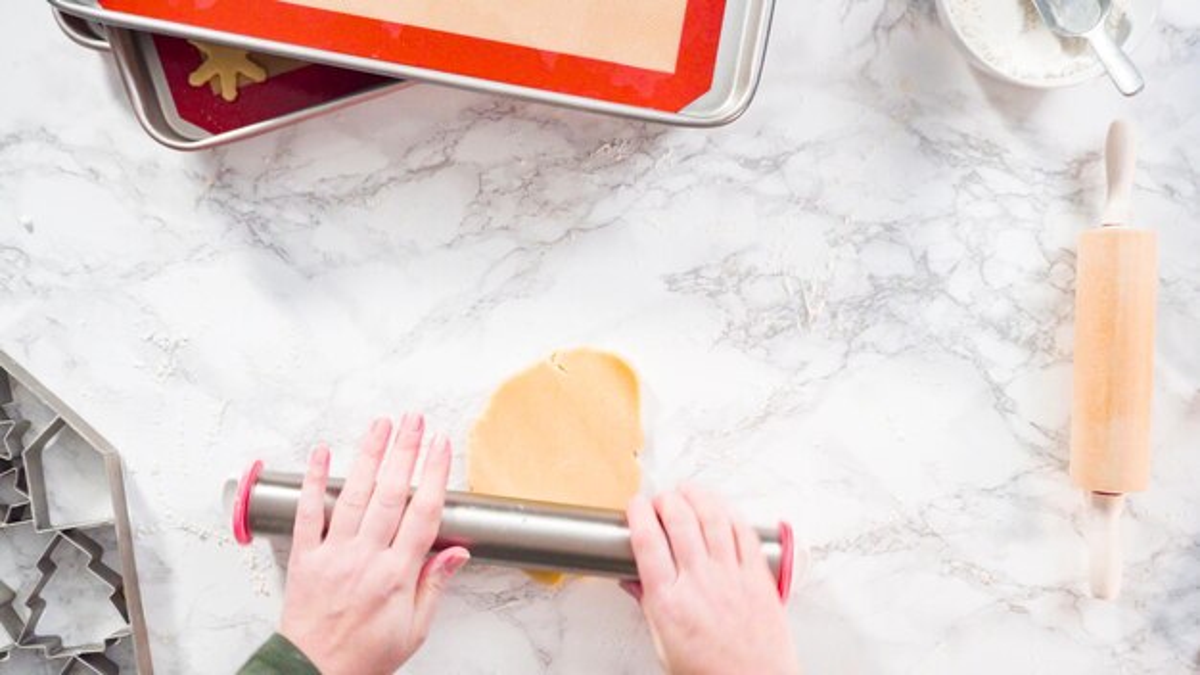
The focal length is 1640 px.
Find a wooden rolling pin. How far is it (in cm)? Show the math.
Pixel: (1114, 363)
Edges: (1107, 597), (1122, 121)
Apparent size = sqrt((1122 - 1107)^2 + (597 - 121)^2) = 476 px
True size: about 36.9 cm
Depth = focal length * true size / apparent size = 1640 * 36.9 / 476 = 127.1 cm
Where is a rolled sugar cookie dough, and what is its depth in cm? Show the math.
Pixel: (562, 434)
Edges: (470, 484), (639, 392)
Apparent size = sqrt((639 - 470)^2 + (484 - 392)^2) = 192 px
True size: about 15.3 cm
Depth = focal length * true size / apparent size = 1640 * 15.3 / 192 = 130.7 cm
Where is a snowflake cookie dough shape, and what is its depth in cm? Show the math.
Pixel: (225, 69)
Edges: (200, 64), (265, 77)
Apparent size = sqrt((265 - 200)^2 + (77 - 64)^2) = 66 px
True size: about 5.1 cm
Depth = focal length * true size / apparent size = 1640 * 5.1 / 66 = 126.7 cm
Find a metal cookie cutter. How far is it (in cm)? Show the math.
Pixel: (41, 605)
Edges: (54, 656), (91, 537)
Apparent size = sqrt((91 - 54)^2 + (656 - 537)^2) = 125 px
True size: about 10.1 cm
Depth = focal length * true size / apparent size = 1640 * 10.1 / 125 = 132.5 cm
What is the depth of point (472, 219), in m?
1.330
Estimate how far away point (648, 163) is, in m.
1.330
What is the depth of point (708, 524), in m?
1.273
